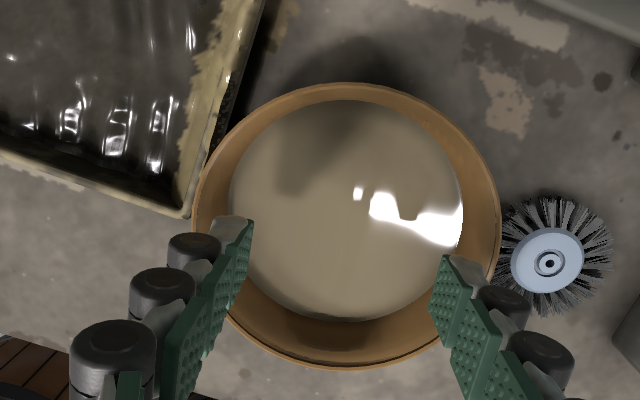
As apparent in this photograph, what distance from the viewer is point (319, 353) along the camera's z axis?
0.667 ft

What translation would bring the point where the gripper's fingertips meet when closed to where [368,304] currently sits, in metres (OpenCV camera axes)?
(0.015, 0.021, 0.071)

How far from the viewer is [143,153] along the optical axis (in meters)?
0.217

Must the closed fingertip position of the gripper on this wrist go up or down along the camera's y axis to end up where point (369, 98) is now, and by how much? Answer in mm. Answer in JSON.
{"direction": "up", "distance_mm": 66}

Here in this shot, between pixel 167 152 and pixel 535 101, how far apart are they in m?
0.173

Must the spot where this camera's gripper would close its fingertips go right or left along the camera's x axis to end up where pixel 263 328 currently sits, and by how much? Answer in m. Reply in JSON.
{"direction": "left", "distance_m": 0.032}

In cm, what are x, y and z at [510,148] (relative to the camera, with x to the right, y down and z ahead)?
(9.0, -2.4, 22.1)

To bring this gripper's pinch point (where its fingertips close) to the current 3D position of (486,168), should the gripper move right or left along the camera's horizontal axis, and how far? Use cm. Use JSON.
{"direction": "right", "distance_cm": 5.4}

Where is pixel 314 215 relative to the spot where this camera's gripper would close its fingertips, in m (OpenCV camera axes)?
(-0.010, -0.021, 0.059)

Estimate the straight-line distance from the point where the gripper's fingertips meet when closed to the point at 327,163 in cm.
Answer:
6.8

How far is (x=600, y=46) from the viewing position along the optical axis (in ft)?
0.675

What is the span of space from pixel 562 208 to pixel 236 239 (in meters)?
0.160

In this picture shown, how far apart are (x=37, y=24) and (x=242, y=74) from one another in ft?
0.294

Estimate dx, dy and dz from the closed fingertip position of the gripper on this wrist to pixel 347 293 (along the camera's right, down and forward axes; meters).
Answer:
(0.005, 0.016, 0.070)

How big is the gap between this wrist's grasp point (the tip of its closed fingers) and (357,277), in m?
0.069

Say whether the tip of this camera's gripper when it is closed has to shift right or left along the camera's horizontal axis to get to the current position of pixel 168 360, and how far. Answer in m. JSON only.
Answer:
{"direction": "left", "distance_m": 0.037}

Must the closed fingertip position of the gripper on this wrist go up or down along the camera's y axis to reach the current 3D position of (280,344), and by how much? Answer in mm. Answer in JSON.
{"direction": "down", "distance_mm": 35}

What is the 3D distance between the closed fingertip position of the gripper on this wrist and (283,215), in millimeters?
67

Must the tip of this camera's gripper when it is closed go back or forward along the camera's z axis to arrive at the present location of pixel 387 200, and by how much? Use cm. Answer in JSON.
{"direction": "forward", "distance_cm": 5.6}

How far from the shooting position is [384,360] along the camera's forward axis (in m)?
0.200
